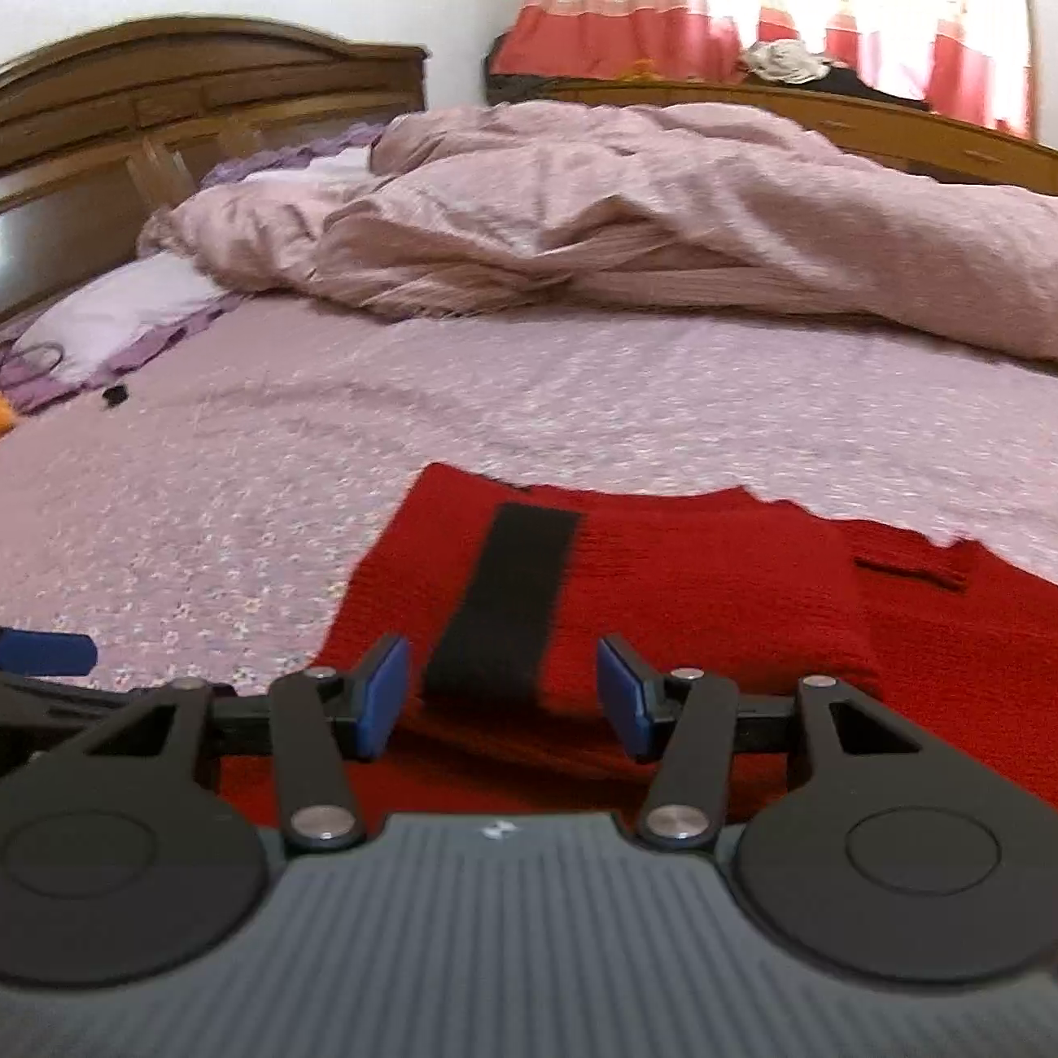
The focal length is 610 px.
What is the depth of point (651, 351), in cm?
51.1
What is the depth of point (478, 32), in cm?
197.0
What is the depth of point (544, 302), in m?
0.638
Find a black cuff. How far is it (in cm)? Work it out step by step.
Pixel: (505, 603)
Edges: (462, 596), (555, 618)
Apparent span = √((555 - 462)² + (618 - 596)²) = 96 px
Actual span ≈ 3.7 cm
Distance = focal length · actual span / apparent span = 610 · 3.7 / 96 = 23.5 cm
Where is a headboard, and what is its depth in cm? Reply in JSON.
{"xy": [111, 123], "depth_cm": 93.7}
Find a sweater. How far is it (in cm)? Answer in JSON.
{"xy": [697, 587], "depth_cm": 20.9}
